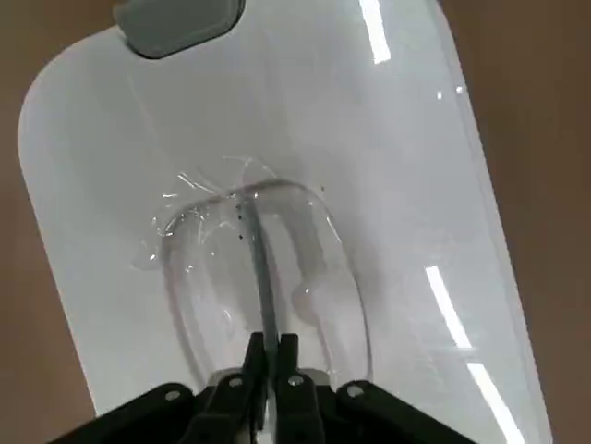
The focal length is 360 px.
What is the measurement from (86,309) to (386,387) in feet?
0.536

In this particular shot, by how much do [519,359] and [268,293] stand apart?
0.119 metres

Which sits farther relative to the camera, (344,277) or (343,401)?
(344,277)

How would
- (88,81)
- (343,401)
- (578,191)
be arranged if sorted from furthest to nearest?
(88,81), (578,191), (343,401)

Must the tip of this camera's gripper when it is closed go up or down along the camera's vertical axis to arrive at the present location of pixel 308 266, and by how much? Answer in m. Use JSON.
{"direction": "up", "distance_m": 0.034}

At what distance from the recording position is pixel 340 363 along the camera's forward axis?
0.174m

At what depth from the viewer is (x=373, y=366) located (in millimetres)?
171

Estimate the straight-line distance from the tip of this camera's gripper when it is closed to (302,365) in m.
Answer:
0.030

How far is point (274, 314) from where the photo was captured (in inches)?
6.87

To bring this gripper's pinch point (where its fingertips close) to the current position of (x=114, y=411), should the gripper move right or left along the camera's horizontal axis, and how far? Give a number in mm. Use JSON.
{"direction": "left", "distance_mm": 41}

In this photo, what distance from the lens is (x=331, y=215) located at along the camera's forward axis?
6.60 inches

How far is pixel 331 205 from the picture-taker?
16.7 cm

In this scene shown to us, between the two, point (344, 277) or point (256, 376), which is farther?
point (344, 277)

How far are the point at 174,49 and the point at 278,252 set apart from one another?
11.0 cm

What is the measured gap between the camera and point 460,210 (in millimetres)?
158

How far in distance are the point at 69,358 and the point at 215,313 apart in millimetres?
95

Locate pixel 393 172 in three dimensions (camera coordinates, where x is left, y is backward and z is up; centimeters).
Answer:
(-4.4, -16.1, 2.3)

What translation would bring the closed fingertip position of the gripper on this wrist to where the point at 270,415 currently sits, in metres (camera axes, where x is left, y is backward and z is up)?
(0.002, 0.013, -0.022)

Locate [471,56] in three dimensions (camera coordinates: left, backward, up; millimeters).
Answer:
(-76, -154, 72)

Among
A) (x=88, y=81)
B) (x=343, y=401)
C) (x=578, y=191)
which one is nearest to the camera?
(x=343, y=401)

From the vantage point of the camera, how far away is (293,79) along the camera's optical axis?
0.539ft

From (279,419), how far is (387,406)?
30 mm

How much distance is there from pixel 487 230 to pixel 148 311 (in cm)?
17.2

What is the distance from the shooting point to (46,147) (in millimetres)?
189

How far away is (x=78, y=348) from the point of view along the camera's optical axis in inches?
7.79

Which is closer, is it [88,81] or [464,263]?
[464,263]

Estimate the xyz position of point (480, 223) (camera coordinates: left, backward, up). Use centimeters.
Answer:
(-8.1, -15.8, 0.0)
